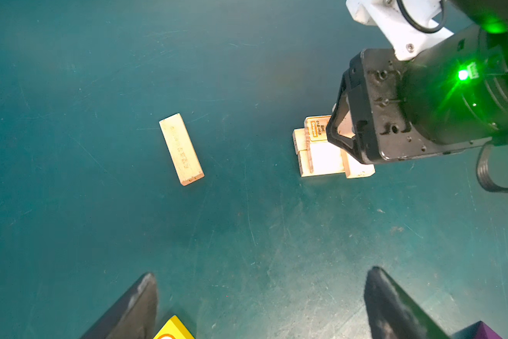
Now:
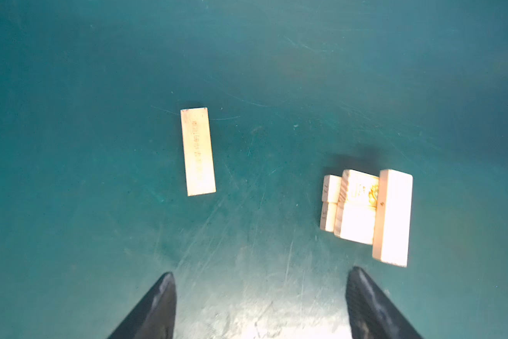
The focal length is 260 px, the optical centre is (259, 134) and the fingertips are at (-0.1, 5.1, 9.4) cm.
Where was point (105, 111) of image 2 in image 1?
[103, 145]
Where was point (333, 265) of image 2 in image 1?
[323, 203]
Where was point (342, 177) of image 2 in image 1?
[304, 127]
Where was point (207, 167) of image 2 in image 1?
[191, 157]
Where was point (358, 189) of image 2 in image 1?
[317, 129]
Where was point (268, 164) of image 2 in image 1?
[242, 141]
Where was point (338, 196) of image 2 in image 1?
[305, 143]
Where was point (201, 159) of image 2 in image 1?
[184, 152]
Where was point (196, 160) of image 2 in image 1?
[180, 154]
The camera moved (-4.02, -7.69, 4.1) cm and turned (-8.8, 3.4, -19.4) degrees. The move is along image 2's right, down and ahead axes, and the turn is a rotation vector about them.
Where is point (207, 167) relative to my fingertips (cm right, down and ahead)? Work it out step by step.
In image 1: (191, 157)
Lens distortion: small
Corrected for the turn = (191, 157) rotated by (8.8, -3.4, 19.4) degrees = (177, 91)
Shift in y = 91 - 167 = -76 px
Pixels from centre = 91 - 134 = -43 px
Depth = (focal length * move down - pixels from centre * move ahead) / shift = (260 * (-7.69) - (-43) * 4.1) / (-76) = (-1999.4 - (-176.3)) / (-76) = -1823.1 / (-76) = 24.0 cm
Right of the camera ≈ -4.7 cm
Down from the camera ≈ 2.8 cm
Offset = (right, down, depth) - fingertips = (-4.7, 2.8, 24.0) - (-0.1, 5.1, 9.4) = (-4.6, -2.3, 14.6) cm
Between the fingers? no
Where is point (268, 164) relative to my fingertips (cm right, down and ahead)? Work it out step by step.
In image 1: (242, 141)
Lens distortion: small
Corrected for the turn = (242, 141) rotated by (8.8, -3.4, 19.4) degrees = (232, 93)
Shift in y = 93 - 164 = -71 px
Pixels from centre = 93 - 134 = -41 px
Depth = (focal length * move down - pixels from centre * move ahead) / shift = (260 * (-7.69) - (-41) * 4.1) / (-71) = (-1999.4 - (-168.1)) / (-71) = -1831.3 / (-71) = 25.8 cm
Right of the camera ≈ 0.9 cm
Down from the camera ≈ 2.8 cm
Offset = (right, down, depth) - fingertips = (0.9, 2.8, 25.8) - (-0.1, 5.1, 9.4) = (1.0, -2.3, 16.4) cm
Between the fingers? no
